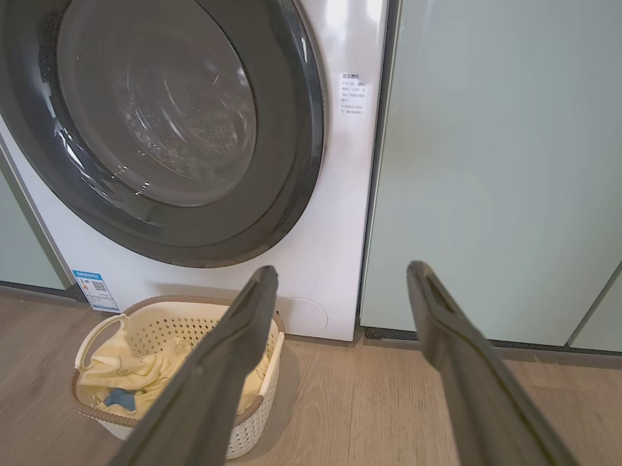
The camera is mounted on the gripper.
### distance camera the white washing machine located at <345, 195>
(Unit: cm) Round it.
approximately 48 centimeters

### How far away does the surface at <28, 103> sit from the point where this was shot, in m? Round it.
approximately 0.48 meters

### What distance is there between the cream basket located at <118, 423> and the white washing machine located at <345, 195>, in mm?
approximately 433 millimeters

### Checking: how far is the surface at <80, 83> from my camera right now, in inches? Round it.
approximately 19 inches

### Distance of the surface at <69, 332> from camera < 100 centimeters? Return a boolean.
true

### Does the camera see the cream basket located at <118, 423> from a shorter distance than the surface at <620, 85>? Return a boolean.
false

